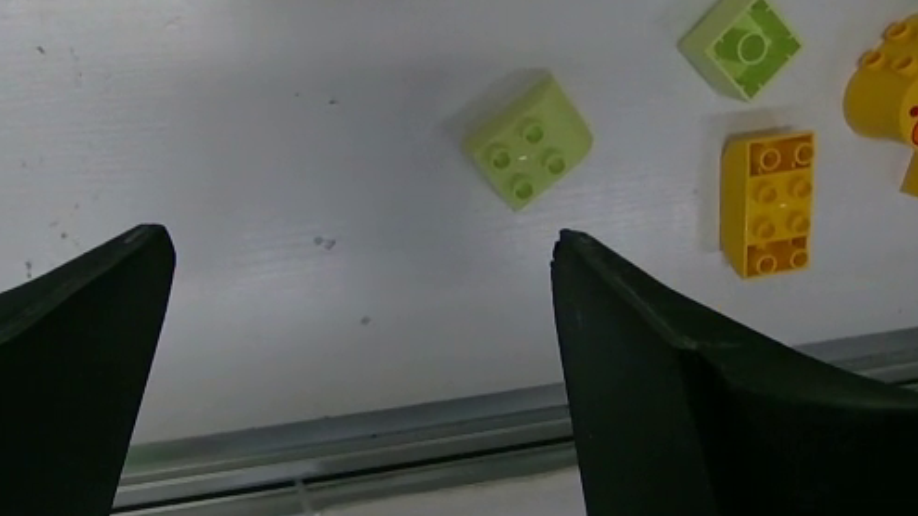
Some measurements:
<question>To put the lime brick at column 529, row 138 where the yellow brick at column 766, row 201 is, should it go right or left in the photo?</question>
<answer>right</answer>
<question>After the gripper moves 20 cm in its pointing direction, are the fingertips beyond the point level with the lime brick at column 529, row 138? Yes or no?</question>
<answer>yes</answer>
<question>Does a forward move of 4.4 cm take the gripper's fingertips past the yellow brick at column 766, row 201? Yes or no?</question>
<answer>no</answer>
